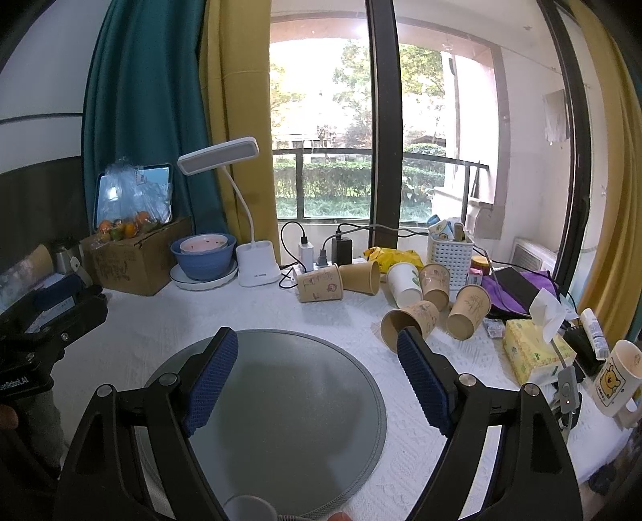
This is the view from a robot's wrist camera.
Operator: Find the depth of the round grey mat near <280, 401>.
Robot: 0.27 m.
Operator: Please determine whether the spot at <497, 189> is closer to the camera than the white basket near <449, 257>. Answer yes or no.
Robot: No.
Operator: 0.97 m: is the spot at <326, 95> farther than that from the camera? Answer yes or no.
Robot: Yes.
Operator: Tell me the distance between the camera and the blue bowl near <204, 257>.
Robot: 0.50 m.
